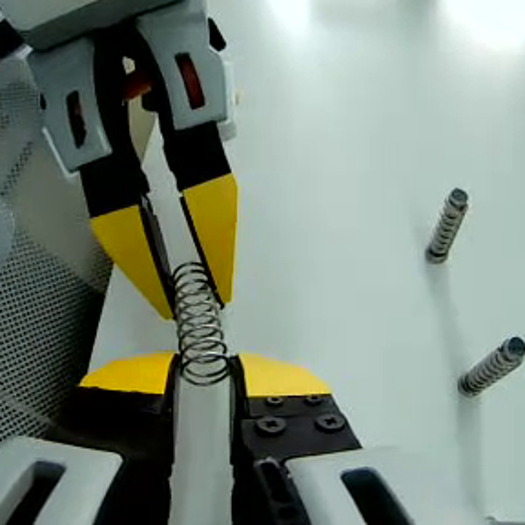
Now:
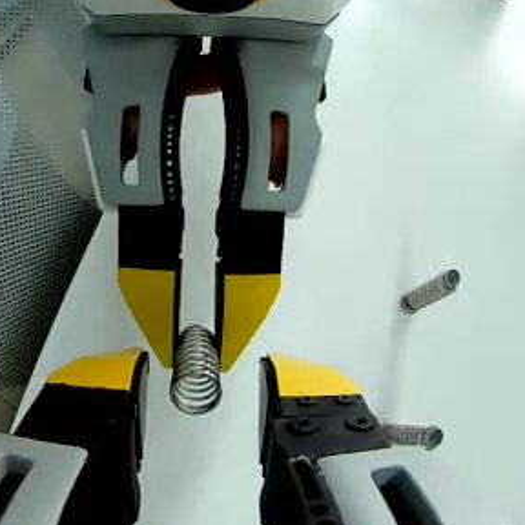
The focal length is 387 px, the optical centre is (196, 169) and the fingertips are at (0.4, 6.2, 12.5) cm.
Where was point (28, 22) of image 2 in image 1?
[3, 117]
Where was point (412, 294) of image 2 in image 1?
[433, 240]
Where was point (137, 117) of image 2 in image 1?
[78, 100]
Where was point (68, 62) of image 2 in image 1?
[47, 151]
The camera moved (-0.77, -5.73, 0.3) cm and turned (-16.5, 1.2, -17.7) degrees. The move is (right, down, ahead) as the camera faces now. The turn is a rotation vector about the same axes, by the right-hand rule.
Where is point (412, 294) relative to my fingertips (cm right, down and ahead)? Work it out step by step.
In image 1: (433, 240)
Lens distortion: noticeable, but triangulation still works here
With the camera's turn undone = (433, 240) rotated by (16.5, -1.2, 17.7) degrees = (399, 194)
Parallax in y = 194 - 294 = -100 px
Pixels from centre = 194 - 169 = 25 px
Depth = (focal length · move down - pixels from centre · move ahead) / parallax = (387 · (-5.73) - 25 · 0.3) / (-100) = (-2217.51 - 7.5) / (-100) = -2225.01 / (-100) = 22.3 cm
Right of the camera ≈ 14.6 cm
Down from the camera ≈ 8.5 cm
From the fingertips = (right, down, depth) - fingertips = (14.6, 8.5, 22.3) - (0.4, 6.2, 12.5) = (14.2, 2.3, 9.8) cm
If I closed now, would that point be between the fingertips? no
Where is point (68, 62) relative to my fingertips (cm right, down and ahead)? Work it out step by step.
In image 1: (47, 151)
Lens distortion: noticeable, but triangulation still works here
With the camera's turn undone = (47, 151) rotated by (16.5, -1.2, 17.7) degrees = (58, -16)
Parallax in y = -16 - 62 = -78 px
Pixels from centre = -16 - 169 = -185 px
Depth = (focal length · move down - pixels from centre · move ahead) / parallax = (387 · (-5.73) - (-185) · 0.3) / (-78) = (-2217.51 - (-55.5)) / (-78) = -2162.01 / (-78) = 27.7 cm
Right of the camera ≈ -9.8 cm
Down from the camera ≈ -8.1 cm
From the fingertips = (right, down, depth) - fingertips = (-9.8, -8.1, 27.7) - (0.4, 6.2, 12.5) = (-10.2, -14.3, 15.2) cm
If I closed now, would that point be between the fingertips? no
